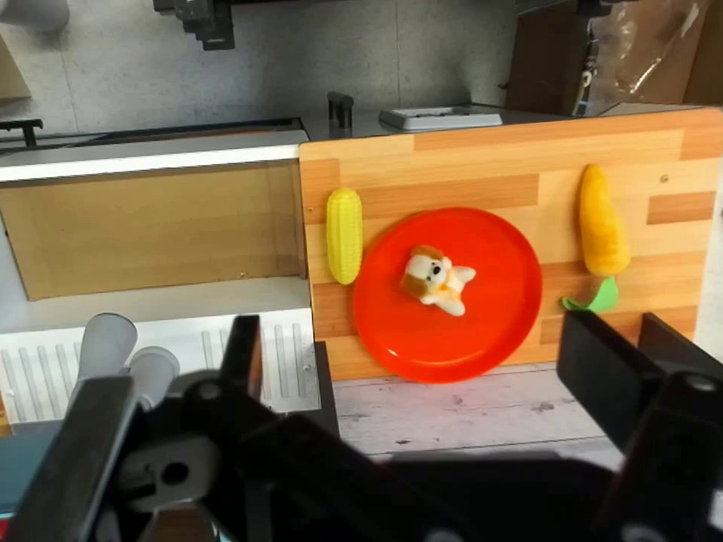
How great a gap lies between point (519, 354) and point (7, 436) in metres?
0.546

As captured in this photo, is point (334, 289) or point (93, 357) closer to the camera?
point (93, 357)

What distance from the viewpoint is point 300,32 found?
1.013 metres

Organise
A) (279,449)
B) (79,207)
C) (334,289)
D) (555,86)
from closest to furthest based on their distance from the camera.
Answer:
1. (279,449)
2. (334,289)
3. (79,207)
4. (555,86)

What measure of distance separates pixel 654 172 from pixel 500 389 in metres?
0.240

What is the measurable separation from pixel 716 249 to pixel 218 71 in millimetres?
1035

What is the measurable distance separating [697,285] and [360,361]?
1.088 feet

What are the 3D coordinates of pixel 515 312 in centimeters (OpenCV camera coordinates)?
(14.4, 3.9, 53.2)

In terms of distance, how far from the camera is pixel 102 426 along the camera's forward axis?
9.6 centimetres

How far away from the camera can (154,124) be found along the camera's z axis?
3.417 feet

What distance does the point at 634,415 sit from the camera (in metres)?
0.132

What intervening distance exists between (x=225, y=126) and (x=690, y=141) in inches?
29.27

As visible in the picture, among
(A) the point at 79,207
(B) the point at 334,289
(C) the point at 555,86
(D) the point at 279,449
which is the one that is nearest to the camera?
(D) the point at 279,449

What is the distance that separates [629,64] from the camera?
1.007 metres

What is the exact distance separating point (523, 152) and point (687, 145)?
145 mm

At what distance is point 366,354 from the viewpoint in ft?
1.772

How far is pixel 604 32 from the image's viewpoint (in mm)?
984

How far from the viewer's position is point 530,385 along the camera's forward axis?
1.734 ft

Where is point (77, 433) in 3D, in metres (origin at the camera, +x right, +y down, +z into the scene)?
(-0.051, 0.029, 0.095)

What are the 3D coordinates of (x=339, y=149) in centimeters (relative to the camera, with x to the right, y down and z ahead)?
(-2.1, -11.1, 50.4)

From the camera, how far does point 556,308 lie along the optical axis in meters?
0.547

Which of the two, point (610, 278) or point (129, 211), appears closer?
point (610, 278)

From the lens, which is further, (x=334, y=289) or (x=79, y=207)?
(x=79, y=207)
